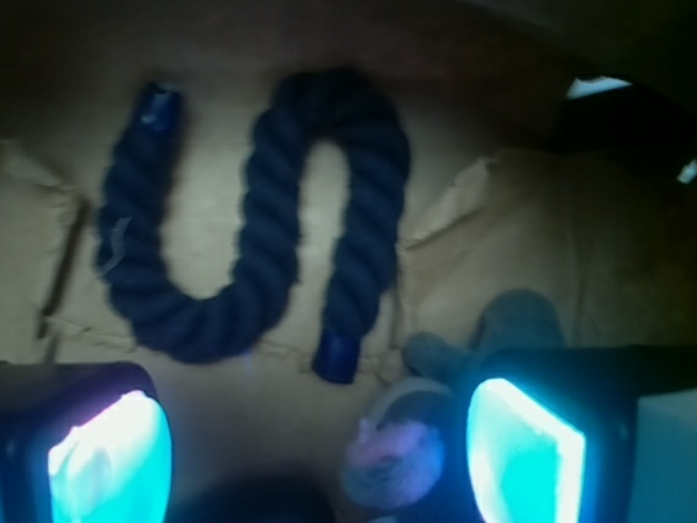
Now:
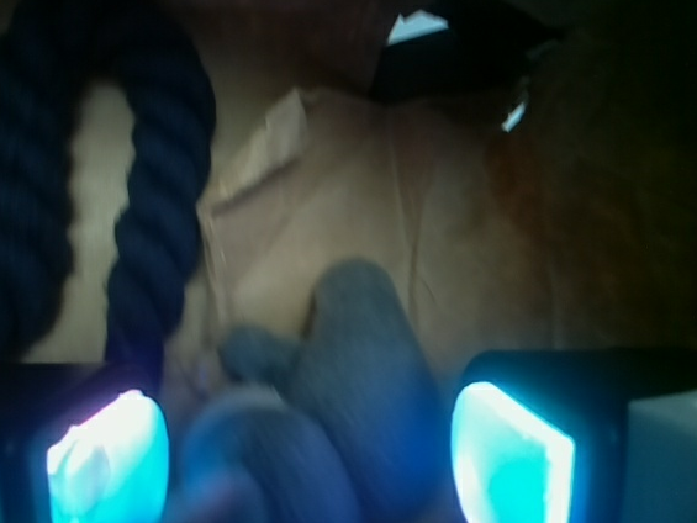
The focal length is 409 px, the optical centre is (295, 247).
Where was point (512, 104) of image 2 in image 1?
[687, 159]
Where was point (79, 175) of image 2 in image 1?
[307, 211]
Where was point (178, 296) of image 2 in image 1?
[374, 306]
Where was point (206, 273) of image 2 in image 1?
[398, 294]
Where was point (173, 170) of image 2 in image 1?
[378, 212]
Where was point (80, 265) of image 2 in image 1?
[303, 276]
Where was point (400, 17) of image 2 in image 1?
[577, 80]
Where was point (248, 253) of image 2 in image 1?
[431, 279]
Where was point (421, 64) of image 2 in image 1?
[599, 120]
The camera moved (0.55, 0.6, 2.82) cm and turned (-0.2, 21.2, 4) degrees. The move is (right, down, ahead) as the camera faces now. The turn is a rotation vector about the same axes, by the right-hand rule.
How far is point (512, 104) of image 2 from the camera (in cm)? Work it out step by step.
Match in image 1: (687, 159)
Lens distortion: too large to triangulate
Estimated depth ≈ 9.1 cm
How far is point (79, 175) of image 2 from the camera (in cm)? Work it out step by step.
Match in image 1: (307, 211)
Lens distortion: small
With the camera's turn undone = (307, 211) rotated by (0.2, -21.2, -4) degrees = (147, 212)
Parallax in x = 147 - 79 = 68 px
Pixels from centre = 147 - 295 = -148 px
Depth = (focal length * move right - pixels from centre * move ahead) / parallax = (409 * 0.55 - (-148) * 2.82) / 68 = (224.95 - (-417.36)) / 68 = 642.31 / 68 = 9.4 cm
